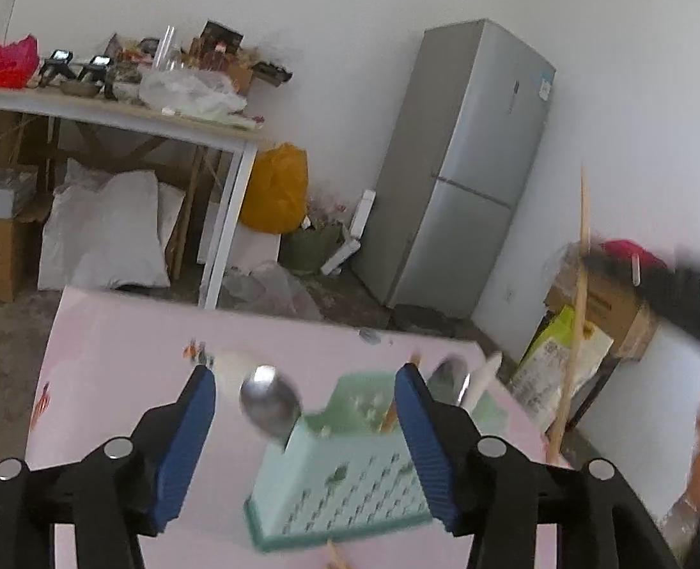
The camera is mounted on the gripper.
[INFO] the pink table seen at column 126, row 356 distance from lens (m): 0.39
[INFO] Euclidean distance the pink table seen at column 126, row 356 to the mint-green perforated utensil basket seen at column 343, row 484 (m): 0.29
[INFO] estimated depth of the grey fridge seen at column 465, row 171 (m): 1.84
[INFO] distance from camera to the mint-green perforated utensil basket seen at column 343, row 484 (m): 0.24
